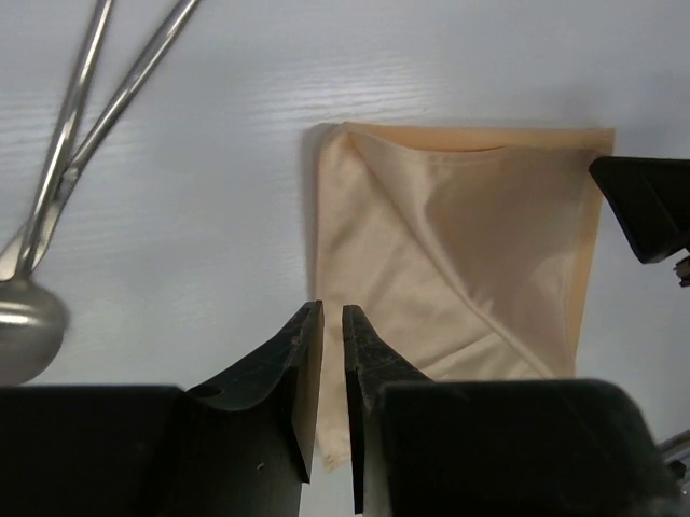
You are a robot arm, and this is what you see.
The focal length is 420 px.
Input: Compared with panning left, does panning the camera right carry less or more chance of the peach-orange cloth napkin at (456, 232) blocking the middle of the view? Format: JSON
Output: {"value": "more"}
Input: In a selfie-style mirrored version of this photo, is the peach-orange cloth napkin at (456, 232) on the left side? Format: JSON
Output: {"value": "yes"}
